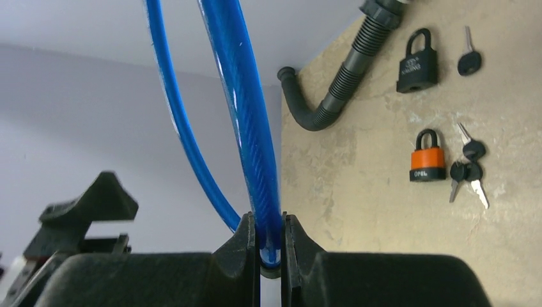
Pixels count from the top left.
How much extra depth does the surface at (317, 93) have over the surface at (257, 178) (cm)?
Answer:
About 60.0 centimeters.
Is the surface at (32, 259) further back in the scene than the surface at (75, 148)?
Answer:
No.
From the camera, how far is the surface at (362, 171) (cm)?
Answer:
About 52.2 centimeters.
What is the distance between the camera and the surface at (326, 245) (cm)?
Answer:
About 62.2 centimeters.
